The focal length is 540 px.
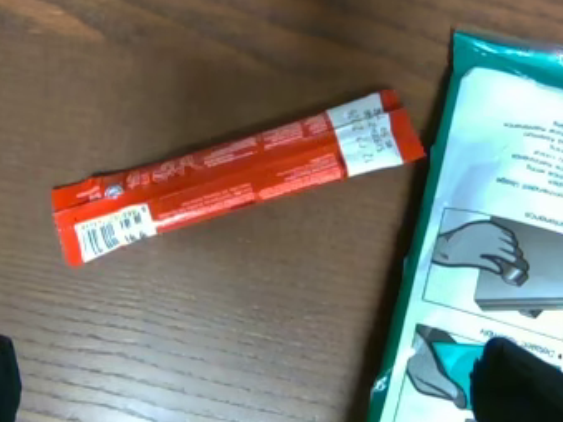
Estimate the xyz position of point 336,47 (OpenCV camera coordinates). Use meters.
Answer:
(0.024, -0.074, 0.242)

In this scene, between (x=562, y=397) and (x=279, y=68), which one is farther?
(x=279, y=68)

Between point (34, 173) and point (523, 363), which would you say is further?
point (34, 173)

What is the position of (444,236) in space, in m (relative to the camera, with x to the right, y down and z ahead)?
(0.063, 0.010, 0.217)

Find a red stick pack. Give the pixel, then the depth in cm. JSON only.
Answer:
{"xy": [238, 173], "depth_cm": 22.7}

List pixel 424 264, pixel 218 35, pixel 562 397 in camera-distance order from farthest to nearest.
pixel 218 35 → pixel 424 264 → pixel 562 397

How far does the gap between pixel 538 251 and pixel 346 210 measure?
76 millimetres

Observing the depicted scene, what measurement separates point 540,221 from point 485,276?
0.030 m

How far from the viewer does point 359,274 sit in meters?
0.239

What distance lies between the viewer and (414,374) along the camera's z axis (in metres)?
0.210

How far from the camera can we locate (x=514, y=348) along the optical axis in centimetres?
9.1

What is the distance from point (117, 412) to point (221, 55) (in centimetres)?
16.0

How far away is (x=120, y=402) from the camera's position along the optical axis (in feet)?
0.746

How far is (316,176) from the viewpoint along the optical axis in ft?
0.751

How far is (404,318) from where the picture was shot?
0.706ft

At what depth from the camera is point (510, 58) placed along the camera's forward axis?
0.237 meters

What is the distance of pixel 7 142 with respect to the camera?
22.6 centimetres

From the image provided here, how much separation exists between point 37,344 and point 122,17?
147 millimetres
